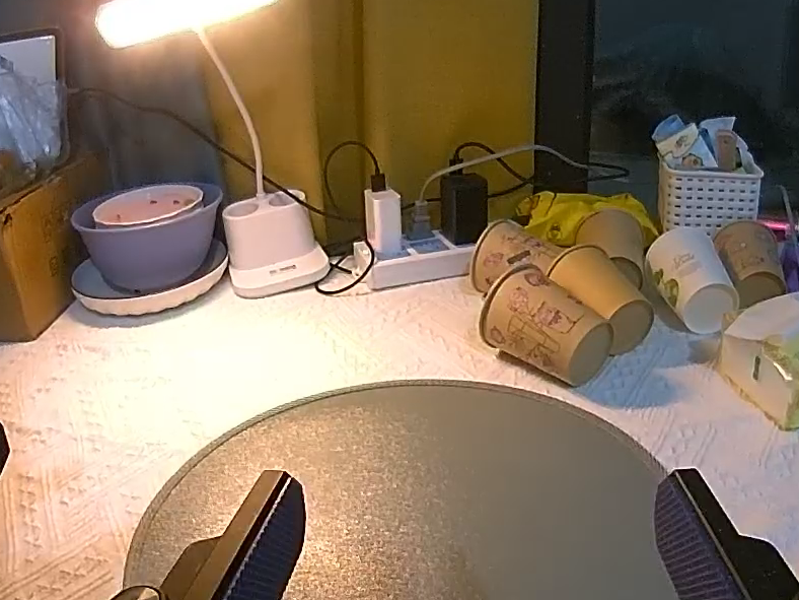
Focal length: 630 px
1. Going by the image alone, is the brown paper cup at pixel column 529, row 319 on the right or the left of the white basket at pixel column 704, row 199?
left
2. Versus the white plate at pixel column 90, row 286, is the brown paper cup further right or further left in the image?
right
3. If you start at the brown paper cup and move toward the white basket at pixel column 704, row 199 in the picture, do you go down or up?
up
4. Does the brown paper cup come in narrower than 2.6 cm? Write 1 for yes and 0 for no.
0
